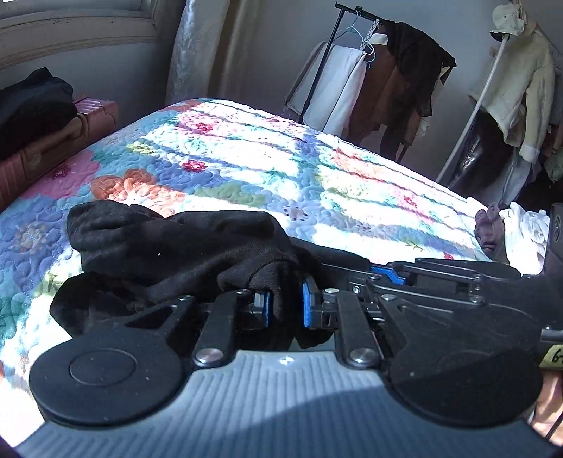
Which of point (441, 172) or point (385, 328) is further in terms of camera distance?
point (441, 172)

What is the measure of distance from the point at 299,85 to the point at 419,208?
0.870 metres

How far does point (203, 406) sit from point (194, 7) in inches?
44.50

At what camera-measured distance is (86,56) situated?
0.522 meters

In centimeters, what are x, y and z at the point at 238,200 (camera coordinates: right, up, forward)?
(-7.7, 3.0, 43.2)

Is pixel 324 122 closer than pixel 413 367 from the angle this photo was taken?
No

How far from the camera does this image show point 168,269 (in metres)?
0.166

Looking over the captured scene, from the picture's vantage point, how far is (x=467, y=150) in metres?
1.081

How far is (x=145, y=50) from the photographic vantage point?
0.783 meters

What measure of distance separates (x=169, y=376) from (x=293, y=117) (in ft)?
4.244

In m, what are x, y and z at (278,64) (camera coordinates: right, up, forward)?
(-0.032, 0.777, 1.172)

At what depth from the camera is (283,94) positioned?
124.7 centimetres

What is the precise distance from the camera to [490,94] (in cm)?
92.1

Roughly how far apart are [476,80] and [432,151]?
0.555m

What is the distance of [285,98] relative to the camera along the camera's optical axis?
1.248 meters

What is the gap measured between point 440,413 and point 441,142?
4.789ft

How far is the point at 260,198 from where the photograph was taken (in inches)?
18.00

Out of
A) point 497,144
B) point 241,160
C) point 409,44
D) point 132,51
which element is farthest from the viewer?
point 497,144

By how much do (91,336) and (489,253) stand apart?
2.803ft

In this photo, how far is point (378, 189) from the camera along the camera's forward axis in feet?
2.116

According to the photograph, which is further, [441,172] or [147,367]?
[441,172]

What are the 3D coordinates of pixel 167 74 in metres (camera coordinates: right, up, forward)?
(-0.522, 0.639, 0.956)

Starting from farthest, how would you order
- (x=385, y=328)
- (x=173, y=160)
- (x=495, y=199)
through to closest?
1. (x=495, y=199)
2. (x=173, y=160)
3. (x=385, y=328)
